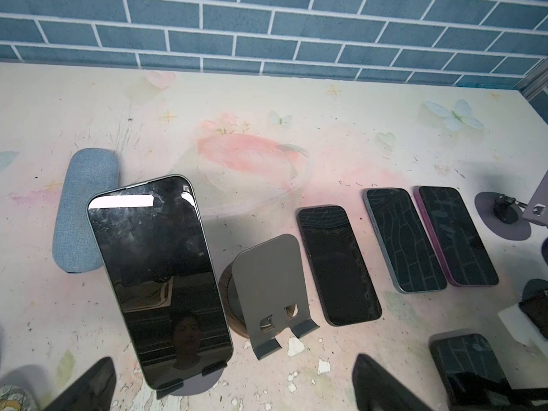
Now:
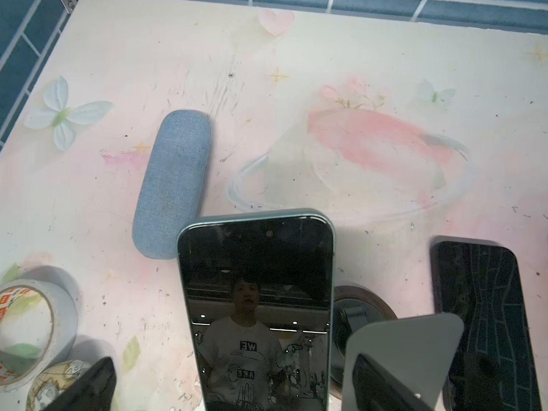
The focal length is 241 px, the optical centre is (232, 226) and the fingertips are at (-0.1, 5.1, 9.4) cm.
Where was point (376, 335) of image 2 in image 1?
[245, 261]
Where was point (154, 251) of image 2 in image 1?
[78, 264]
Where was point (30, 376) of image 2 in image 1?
out of view
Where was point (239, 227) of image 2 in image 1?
[129, 191]
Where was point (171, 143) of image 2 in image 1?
[82, 174]
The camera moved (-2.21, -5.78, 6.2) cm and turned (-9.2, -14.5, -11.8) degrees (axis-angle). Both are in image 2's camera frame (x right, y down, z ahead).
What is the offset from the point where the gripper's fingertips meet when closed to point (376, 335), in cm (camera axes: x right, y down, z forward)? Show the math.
In image 1: (245, 261)
Lens distortion: small
Without the rotation = (245, 261) rotated by (9.2, 14.5, 11.8) degrees = (304, 231)
Shift in y = 231 - 335 = -104 px
Pixels from centre = 231 - 226 = 5 px
Depth = (focal length * move down - pixels from centre * move ahead) / shift = (241 * (-5.78) - 5 * 6.2) / (-104) = (-1392.98 - 31) / (-104) = -1423.98 / (-104) = 13.7 cm
Right of the camera ≈ 8.2 cm
Down from the camera ≈ 5.8 cm
Offset = (right, down, depth) - fingertips = (8.2, 5.8, 13.7) - (-0.1, 5.1, 9.4) = (8.3, 0.7, 4.3) cm
Is that point where the fingertips would close? no
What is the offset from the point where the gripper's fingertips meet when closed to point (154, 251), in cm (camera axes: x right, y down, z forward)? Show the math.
In image 1: (78, 264)
Lens distortion: small
Without the rotation = (78, 264) rotated by (9.2, 14.5, 11.8) degrees = (153, 200)
Shift in y = 200 - 251 = -51 px
Pixels from centre = 200 - 226 = -26 px
Depth = (focal length * move down - pixels from centre * move ahead) / shift = (241 * (-5.78) - (-26) * 6.2) / (-51) = (-1392.98 - (-161.2)) / (-51) = -1231.78 / (-51) = 24.2 cm
Right of the camera ≈ -7.8 cm
Down from the camera ≈ 2.2 cm
Offset = (right, down, depth) - fingertips = (-7.8, 2.2, 24.2) - (-0.1, 5.1, 9.4) = (-7.7, -2.9, 14.8) cm
Is that point where the fingertips would close? no
